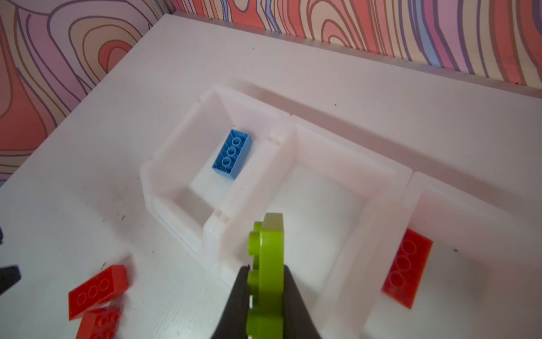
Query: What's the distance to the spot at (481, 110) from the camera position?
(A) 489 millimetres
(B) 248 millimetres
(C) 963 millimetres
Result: B
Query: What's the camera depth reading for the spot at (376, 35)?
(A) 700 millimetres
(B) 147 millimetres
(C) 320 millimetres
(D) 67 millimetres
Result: C
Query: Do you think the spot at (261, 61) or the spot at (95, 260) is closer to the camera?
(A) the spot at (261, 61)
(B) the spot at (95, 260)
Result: B
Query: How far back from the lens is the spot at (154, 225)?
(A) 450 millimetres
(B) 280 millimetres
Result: B
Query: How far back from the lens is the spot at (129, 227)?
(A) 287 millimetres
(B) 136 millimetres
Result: A
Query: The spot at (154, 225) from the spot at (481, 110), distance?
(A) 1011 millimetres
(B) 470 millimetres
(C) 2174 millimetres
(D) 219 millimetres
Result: B
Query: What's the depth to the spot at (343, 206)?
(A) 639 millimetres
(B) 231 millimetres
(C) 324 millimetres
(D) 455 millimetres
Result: B
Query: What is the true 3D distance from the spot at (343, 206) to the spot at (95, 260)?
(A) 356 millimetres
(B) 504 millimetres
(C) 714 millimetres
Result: A
